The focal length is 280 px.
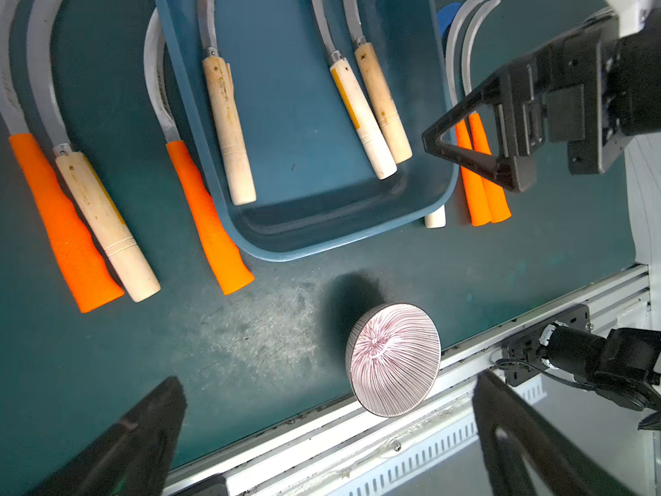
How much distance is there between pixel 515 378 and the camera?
44.3cm

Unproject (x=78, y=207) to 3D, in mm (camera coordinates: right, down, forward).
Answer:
(-222, -33, 234)

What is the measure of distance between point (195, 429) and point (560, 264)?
58.6 cm

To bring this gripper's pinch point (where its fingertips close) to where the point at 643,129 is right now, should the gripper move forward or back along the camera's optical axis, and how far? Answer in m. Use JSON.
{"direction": "forward", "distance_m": 0.051}

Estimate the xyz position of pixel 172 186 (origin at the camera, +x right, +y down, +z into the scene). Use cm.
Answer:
(-15.1, -5.5, 25.9)

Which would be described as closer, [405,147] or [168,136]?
[168,136]

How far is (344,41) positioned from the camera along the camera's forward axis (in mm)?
309

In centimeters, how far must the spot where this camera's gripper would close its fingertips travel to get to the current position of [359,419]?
29.6

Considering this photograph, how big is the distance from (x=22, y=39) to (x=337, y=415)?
17.63 inches

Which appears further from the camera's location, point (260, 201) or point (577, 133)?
point (260, 201)

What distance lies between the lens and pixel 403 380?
1.091 ft

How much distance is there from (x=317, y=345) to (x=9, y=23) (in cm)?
38.2

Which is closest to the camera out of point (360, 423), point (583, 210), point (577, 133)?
point (577, 133)

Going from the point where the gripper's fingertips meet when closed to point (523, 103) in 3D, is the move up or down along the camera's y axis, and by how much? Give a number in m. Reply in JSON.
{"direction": "up", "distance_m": 0.126}

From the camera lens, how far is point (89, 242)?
0.23 meters

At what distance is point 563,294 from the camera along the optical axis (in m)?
0.50

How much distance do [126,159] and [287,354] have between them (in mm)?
242

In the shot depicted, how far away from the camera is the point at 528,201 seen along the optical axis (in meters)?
0.45

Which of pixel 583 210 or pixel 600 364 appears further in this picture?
pixel 583 210

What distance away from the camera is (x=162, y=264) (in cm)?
26.0

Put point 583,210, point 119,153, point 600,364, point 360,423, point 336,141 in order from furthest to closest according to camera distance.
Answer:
point 583,210 > point 600,364 > point 360,423 > point 336,141 > point 119,153

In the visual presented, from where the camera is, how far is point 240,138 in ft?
0.85

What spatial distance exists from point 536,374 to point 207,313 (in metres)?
0.50

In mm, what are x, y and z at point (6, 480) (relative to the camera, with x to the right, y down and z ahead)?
(-273, 182, 225)

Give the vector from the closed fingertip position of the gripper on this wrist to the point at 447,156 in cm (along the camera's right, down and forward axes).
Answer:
(9.0, -11.3, 11.4)

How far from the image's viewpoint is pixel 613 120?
152 millimetres

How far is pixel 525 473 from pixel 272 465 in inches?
12.09
